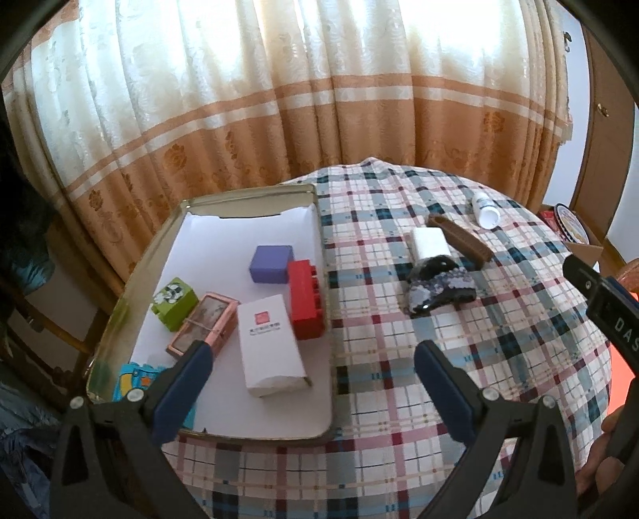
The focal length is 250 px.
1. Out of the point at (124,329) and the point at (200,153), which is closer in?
the point at (124,329)
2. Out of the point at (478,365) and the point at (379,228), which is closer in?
the point at (478,365)
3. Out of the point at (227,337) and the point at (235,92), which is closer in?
the point at (227,337)
